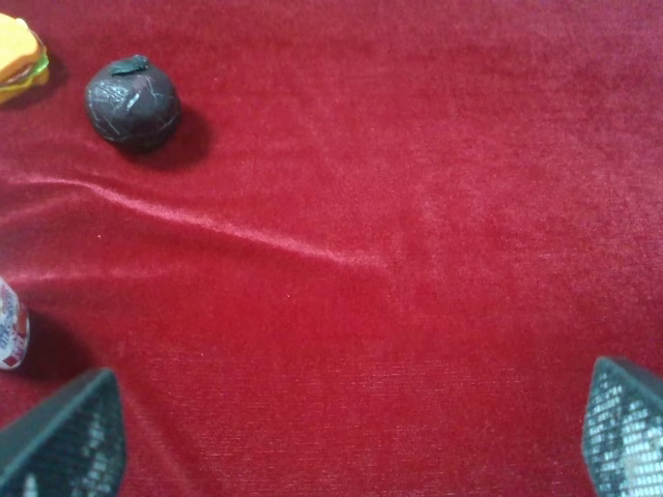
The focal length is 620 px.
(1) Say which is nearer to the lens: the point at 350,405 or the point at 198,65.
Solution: point at 350,405
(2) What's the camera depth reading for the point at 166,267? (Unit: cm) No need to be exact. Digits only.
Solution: 39
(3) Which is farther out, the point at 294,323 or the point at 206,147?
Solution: point at 206,147
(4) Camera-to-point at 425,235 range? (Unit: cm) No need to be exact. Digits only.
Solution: 41
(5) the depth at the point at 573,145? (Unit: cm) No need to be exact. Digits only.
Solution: 45
